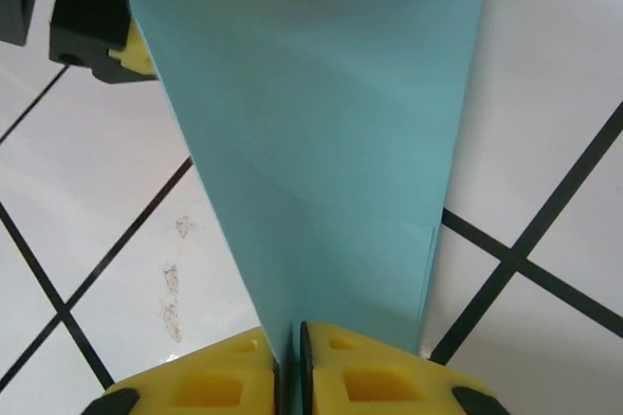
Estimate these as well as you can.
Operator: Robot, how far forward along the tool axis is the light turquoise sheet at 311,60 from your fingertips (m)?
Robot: 0.060 meters
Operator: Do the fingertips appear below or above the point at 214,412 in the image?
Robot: above
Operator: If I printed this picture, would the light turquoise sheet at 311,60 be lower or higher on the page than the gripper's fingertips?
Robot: higher
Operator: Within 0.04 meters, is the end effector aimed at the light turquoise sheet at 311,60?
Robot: no
